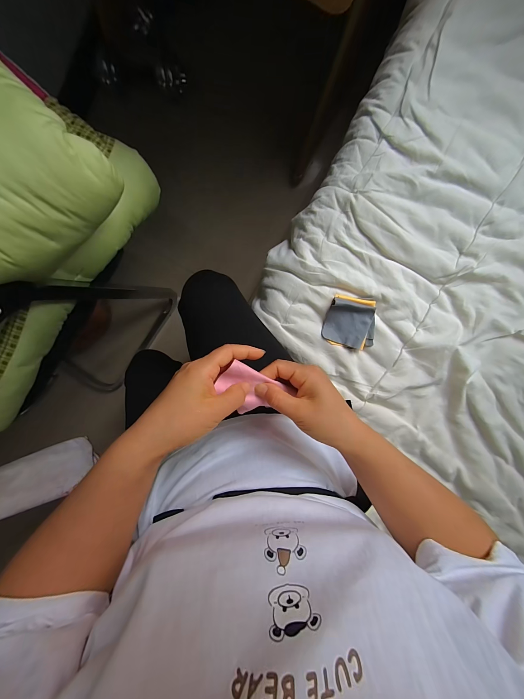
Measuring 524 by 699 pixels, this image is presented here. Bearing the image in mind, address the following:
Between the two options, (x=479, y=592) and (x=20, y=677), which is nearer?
(x=20, y=677)

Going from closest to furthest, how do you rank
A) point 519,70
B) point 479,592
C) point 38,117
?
point 479,592 < point 38,117 < point 519,70

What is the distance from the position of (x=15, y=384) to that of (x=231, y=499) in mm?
482

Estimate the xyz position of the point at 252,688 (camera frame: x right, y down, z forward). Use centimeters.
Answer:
(-0.5, 17.4, 13.0)

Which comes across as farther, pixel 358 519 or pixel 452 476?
pixel 452 476

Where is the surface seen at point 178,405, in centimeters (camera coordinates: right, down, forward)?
(-7.2, 4.8, 21.8)

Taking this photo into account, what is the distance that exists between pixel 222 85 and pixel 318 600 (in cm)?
114.9

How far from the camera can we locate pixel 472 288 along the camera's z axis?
448mm

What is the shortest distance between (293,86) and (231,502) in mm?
1023

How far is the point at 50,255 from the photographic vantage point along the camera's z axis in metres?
0.34

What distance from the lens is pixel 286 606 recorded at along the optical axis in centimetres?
16.5

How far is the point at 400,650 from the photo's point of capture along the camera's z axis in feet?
0.48

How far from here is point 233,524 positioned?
22.1cm

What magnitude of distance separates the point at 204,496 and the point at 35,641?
0.15 meters

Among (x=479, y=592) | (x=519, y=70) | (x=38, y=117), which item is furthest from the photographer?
(x=519, y=70)

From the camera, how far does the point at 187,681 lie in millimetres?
134

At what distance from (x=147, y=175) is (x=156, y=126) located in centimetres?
65.3

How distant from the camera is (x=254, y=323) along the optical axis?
0.48m

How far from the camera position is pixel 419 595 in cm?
17.2

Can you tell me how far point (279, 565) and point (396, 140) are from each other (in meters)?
0.59

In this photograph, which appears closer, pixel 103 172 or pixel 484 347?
pixel 103 172

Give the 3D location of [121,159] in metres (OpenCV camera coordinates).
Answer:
(-0.257, -0.347, 0.464)

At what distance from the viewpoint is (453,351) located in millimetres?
439
